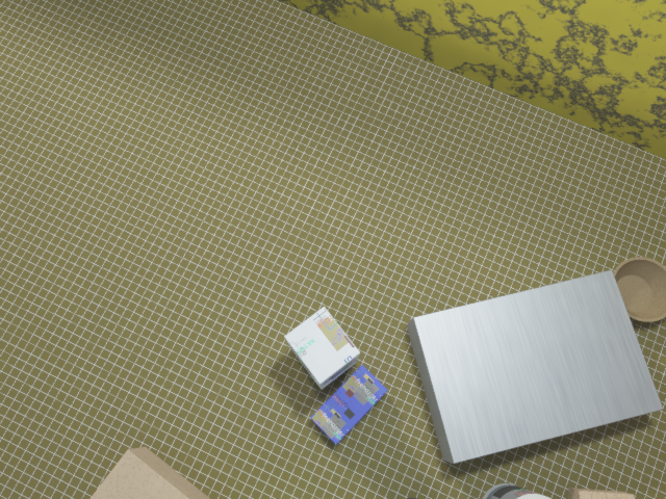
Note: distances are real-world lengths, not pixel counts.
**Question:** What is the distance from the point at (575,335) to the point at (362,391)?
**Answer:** 24.9 centimetres

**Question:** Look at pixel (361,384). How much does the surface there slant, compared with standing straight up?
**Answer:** 90°

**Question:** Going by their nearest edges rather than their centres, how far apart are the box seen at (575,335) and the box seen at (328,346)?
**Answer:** 7.2 centimetres

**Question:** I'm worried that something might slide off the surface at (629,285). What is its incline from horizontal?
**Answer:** 0°

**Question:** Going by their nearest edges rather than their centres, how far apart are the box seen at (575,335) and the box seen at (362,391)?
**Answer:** 4.5 centimetres

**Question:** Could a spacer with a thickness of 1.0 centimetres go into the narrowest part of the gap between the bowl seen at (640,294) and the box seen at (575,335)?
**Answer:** no

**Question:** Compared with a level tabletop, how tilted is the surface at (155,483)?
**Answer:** 0°

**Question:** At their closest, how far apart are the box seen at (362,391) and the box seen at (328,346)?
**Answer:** 0.7 centimetres

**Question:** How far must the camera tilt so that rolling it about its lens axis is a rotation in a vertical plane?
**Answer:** 75°

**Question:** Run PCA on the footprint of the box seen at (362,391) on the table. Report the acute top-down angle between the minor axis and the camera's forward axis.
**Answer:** 45°

